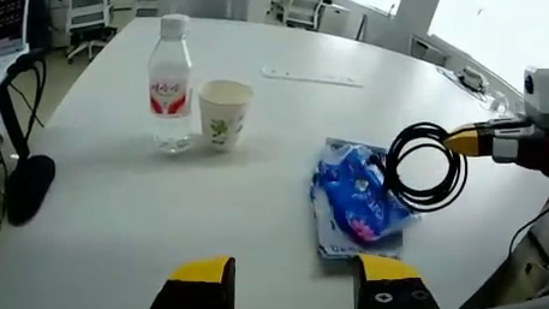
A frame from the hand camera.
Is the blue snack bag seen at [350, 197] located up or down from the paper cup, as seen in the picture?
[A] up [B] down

[B]

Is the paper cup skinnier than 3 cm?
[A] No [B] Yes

[A]

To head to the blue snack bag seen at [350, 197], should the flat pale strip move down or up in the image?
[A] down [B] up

[A]

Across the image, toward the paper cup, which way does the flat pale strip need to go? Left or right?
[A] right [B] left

[B]

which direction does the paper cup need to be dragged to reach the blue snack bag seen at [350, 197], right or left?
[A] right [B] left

[A]

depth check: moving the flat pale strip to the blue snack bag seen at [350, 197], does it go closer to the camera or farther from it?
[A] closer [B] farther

[A]

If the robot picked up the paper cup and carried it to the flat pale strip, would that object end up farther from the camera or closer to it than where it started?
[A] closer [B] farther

[B]

